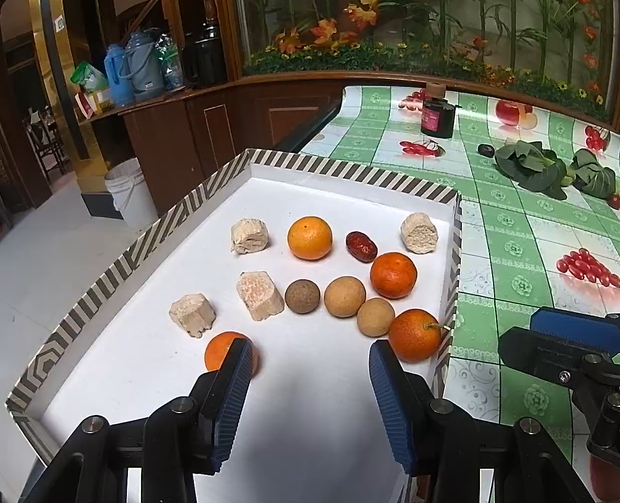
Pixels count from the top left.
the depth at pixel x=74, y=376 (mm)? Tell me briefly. Somewhere near 160 mm.
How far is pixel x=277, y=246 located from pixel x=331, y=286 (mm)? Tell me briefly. Somewhere around 78 mm.
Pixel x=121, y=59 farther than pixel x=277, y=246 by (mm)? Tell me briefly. It's 813 mm deeper.
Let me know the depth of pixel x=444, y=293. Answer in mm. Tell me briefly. That's 203 mm.
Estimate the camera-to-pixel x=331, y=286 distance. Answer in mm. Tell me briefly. I'd estimate 198 mm.
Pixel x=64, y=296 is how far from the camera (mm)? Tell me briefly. It's 1306 mm away.
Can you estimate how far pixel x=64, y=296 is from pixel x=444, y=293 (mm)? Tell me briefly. Close to 1833 mm.
